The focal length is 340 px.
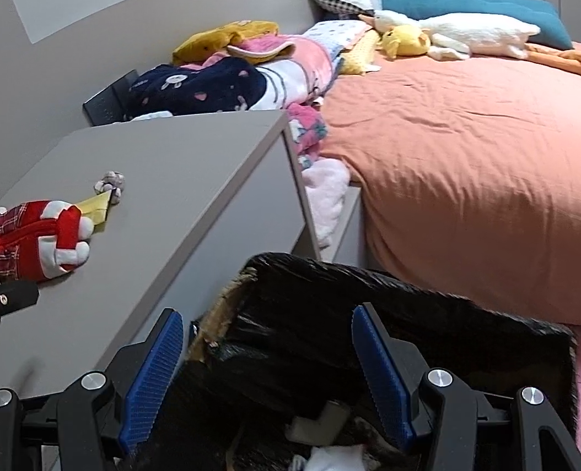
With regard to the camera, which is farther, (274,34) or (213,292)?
(274,34)

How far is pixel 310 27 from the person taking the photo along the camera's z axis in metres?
1.528

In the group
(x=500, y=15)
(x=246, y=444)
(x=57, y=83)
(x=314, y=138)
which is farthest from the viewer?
(x=500, y=15)

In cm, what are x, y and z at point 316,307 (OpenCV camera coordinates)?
(2.4, 6.5, 30.1)

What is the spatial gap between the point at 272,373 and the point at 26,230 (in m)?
0.286

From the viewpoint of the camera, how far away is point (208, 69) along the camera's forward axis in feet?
1.930

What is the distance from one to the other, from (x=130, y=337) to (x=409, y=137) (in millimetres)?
770

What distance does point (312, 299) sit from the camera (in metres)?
0.298

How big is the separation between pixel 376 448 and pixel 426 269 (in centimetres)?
55.6

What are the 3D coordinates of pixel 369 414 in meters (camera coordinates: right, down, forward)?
(0.101, 0.224, 0.376)

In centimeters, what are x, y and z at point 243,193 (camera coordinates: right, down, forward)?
(-4.6, -4.2, 33.2)

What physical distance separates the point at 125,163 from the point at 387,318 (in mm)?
350

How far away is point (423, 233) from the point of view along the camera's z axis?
0.754 m

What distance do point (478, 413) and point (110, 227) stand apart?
32.2cm

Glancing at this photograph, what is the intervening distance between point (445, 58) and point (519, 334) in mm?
1268

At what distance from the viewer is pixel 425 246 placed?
0.771m

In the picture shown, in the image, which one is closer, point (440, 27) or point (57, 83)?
point (57, 83)

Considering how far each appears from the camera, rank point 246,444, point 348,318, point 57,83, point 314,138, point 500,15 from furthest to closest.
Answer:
point 500,15, point 314,138, point 57,83, point 246,444, point 348,318

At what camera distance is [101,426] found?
6.0 cm

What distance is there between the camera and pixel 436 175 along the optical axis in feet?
2.300

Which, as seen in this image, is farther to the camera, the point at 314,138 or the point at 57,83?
the point at 314,138

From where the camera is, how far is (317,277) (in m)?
0.288

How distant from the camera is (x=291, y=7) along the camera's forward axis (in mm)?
1322
